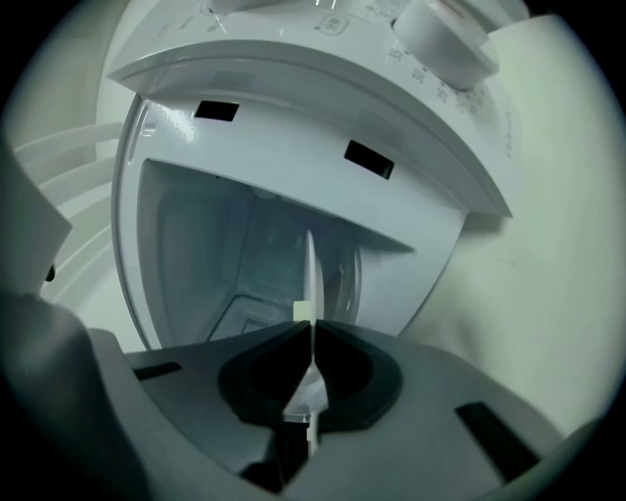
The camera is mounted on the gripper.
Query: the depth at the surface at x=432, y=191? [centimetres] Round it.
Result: Seen from the camera, the surface at x=432, y=191 lies at a depth of 6 cm.
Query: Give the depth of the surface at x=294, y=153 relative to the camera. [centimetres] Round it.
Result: The depth of the surface at x=294, y=153 is 6 cm.
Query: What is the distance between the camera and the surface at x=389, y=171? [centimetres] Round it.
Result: From the lens, the surface at x=389, y=171 is about 6 cm away.
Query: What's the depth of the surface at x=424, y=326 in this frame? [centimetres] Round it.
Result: The distance from the camera to the surface at x=424, y=326 is 9 cm.
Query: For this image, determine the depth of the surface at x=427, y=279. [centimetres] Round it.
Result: Seen from the camera, the surface at x=427, y=279 lies at a depth of 8 cm.
